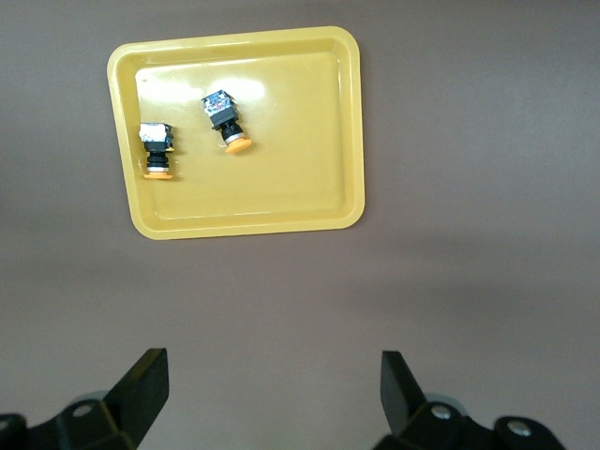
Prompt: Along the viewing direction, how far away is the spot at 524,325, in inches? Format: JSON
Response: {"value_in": 22}

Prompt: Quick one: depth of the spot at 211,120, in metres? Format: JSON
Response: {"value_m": 0.49}

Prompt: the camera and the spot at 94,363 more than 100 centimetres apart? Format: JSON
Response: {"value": false}

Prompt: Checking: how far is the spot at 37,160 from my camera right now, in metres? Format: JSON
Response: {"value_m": 0.54}

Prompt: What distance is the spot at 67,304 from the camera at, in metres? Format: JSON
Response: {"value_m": 0.58}

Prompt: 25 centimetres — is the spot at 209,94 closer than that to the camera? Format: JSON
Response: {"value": false}

